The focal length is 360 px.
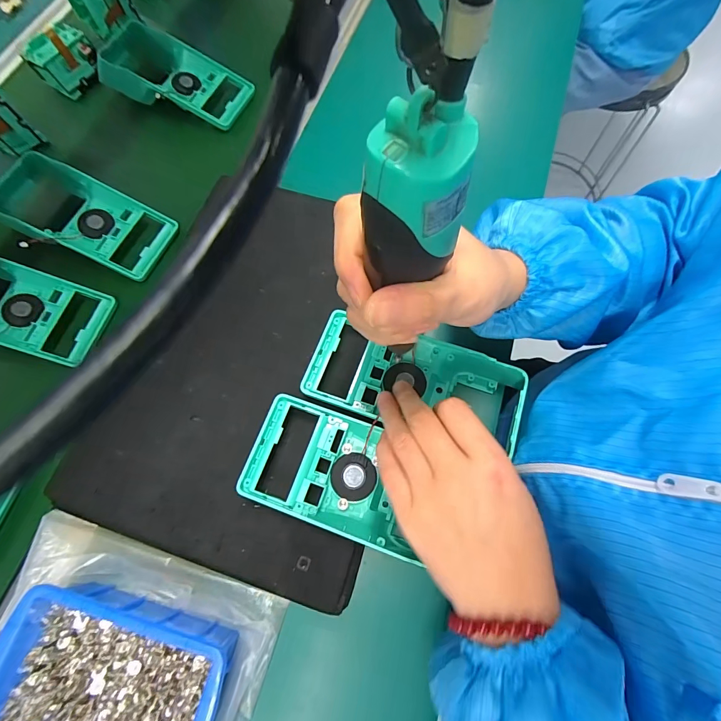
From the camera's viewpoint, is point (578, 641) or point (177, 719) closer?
point (578, 641)

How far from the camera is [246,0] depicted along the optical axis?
2.167ft

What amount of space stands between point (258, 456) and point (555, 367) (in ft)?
1.119

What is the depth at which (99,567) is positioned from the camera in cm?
28.3

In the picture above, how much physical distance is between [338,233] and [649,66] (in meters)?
1.028

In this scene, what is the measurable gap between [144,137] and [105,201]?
128 millimetres

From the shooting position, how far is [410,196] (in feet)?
0.403

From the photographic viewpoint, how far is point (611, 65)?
76.5cm

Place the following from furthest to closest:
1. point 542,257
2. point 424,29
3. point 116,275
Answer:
point 116,275 → point 542,257 → point 424,29

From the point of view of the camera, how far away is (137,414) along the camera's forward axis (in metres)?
0.311

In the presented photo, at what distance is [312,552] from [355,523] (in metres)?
0.038

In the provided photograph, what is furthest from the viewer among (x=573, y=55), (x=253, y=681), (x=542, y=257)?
(x=573, y=55)

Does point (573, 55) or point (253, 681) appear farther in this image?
point (573, 55)

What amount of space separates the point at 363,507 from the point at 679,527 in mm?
186

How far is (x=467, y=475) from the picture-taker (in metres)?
0.213

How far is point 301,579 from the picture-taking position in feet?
0.872

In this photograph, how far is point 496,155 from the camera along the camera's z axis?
0.839 meters

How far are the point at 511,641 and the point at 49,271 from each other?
488mm

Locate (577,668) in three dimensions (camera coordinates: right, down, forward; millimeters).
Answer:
(104, 148, 175)

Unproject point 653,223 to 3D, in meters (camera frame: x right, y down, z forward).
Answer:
(0.236, -0.110, 0.293)

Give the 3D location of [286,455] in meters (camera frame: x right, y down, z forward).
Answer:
(-0.060, 0.077, 0.296)

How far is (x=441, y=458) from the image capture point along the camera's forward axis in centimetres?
22.2

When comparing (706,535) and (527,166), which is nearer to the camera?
(706,535)
